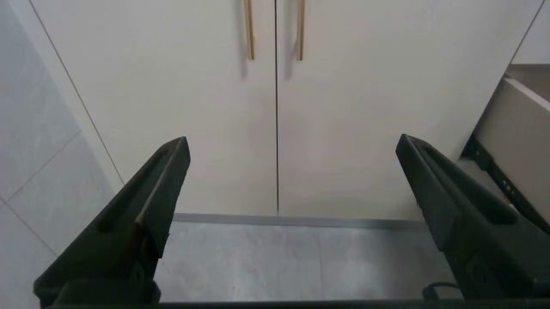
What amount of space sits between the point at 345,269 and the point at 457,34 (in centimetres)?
59.8

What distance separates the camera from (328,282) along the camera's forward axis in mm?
737

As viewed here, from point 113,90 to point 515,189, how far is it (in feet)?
2.332

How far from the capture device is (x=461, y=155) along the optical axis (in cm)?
58.7

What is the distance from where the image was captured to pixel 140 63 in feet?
1.590

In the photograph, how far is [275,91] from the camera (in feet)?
1.667

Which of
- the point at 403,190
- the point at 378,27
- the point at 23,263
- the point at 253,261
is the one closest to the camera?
the point at 378,27

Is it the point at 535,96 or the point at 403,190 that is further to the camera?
the point at 403,190

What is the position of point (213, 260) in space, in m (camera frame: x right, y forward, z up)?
(-0.164, 0.787, -0.287)

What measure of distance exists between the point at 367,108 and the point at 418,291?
1.661 feet

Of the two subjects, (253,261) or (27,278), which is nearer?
(27,278)

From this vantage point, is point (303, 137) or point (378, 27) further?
point (303, 137)

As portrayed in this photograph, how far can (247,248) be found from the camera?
2.666 ft

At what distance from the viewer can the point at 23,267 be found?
487 millimetres

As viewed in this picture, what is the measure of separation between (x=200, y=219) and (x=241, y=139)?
0.389 meters

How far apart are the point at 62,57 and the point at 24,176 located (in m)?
0.211

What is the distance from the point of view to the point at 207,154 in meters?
0.617

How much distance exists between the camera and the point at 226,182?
0.674 m

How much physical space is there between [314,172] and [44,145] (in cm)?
52.1

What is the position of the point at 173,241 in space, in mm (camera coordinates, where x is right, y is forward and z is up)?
(-291, 832, -248)

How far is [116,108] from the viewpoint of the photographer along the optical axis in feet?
1.795

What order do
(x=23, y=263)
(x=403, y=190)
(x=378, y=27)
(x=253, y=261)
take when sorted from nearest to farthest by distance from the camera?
(x=378, y=27)
(x=23, y=263)
(x=403, y=190)
(x=253, y=261)

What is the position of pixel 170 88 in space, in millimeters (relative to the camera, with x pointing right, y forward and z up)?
(-185, 515, 124)
